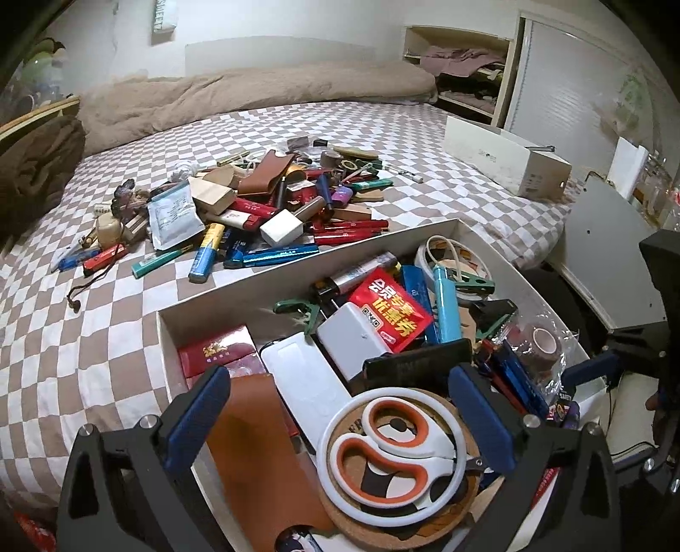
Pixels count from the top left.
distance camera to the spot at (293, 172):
35 centimetres
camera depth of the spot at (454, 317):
20 centimetres
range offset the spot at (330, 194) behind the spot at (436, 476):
22 centimetres
